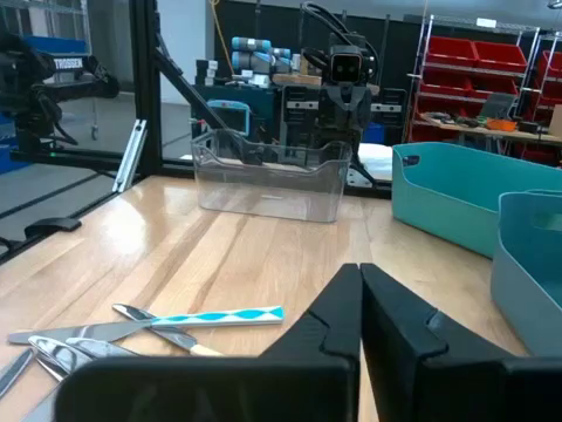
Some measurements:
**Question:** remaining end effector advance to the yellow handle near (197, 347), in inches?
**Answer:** 6.3 in

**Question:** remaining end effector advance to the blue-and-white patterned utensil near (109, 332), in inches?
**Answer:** 6.7 in

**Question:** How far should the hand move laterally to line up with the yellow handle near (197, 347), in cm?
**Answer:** 11.4 cm to the left

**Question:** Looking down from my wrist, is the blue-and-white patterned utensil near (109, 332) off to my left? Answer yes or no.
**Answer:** yes

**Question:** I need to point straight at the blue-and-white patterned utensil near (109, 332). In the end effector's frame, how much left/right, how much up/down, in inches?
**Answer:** 7.5 in to the left; 6.1 in down

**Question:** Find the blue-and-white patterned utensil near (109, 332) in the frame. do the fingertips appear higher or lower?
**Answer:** higher

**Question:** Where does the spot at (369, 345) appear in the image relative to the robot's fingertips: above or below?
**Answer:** below

